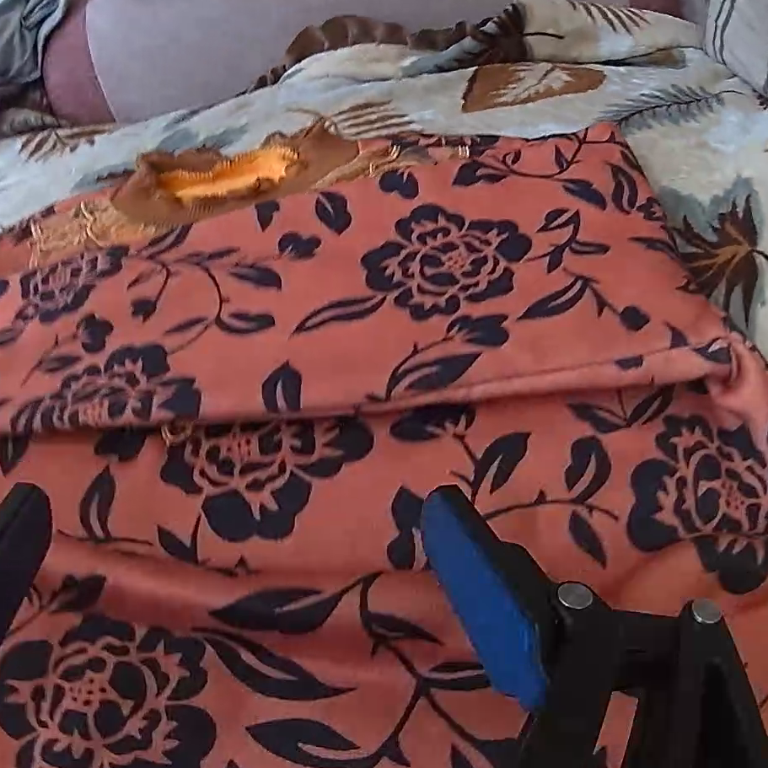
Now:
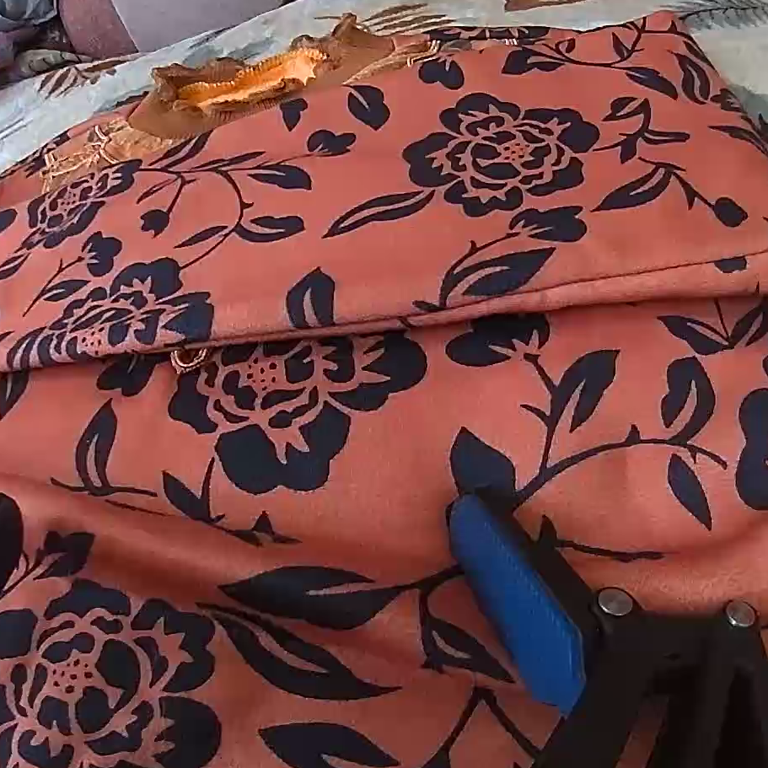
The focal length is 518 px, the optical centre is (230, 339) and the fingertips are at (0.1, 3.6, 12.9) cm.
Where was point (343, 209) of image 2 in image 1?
[308, 310]
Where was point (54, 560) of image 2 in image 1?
[66, 598]
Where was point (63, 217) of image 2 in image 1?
[55, 294]
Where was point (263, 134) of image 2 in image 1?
[239, 232]
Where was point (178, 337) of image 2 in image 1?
[169, 415]
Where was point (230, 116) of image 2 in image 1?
[209, 211]
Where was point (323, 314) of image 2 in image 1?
[292, 403]
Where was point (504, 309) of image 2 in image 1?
[437, 401]
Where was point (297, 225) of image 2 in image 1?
[268, 322]
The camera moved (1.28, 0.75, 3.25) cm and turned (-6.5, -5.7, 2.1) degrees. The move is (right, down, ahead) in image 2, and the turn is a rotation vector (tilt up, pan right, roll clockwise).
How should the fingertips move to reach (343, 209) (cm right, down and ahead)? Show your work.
Match in image 1: (308, 310)
Lens distortion: too large to triangulate
Depth ≈ 16.8 cm
Right of the camera ≈ 3.8 cm
Down from the camera ≈ -4.4 cm
Offset = (right, down, depth) - fingertips = (3.8, -4.4, 16.8) - (0.1, 3.6, 12.9) = (3.7, -8.0, 3.9) cm
Is that point where the fingertips would close? no
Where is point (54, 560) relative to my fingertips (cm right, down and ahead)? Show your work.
Match in image 1: (66, 598)
Lens distortion: large, but it mostly cancels out here
With the camera's turn undone = (66, 598) rotated by (6.5, 5.7, -2.1) degrees = (135, 527)
Parallax in x = 135 - 54 = 81 px
Pixels from centre = 135 - 230 = -95 px
Depth = (focal length * move right - pixels from centre * move ahead) / parallax = (518 * 1.28 - (-95) * 3.25) / 81 = (663.04 - (-308.75)) / 81 = 971.79 / 81 = 12.0 cm
Right of the camera ≈ -4.6 cm
Down from the camera ≈ 5.7 cm
Offset = (right, down, depth) - fingertips = (-4.6, 5.7, 12.0) - (0.1, 3.6, 12.9) = (-4.7, 2.1, -0.9) cm
Is that point where the fingertips would close? maybe
